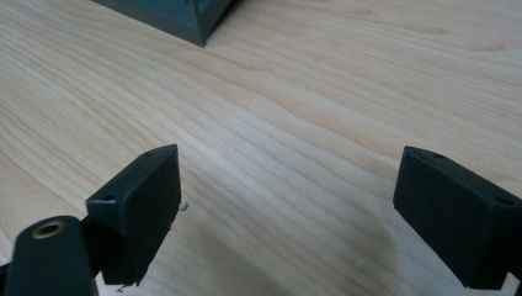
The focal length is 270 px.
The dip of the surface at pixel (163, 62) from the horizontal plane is 0 degrees.
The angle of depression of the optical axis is 57 degrees.
